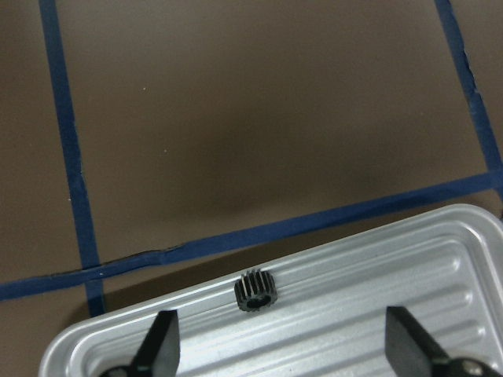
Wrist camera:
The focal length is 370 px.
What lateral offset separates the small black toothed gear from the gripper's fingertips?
left 1.0cm
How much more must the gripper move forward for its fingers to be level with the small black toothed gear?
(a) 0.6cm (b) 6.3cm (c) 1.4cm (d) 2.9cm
d
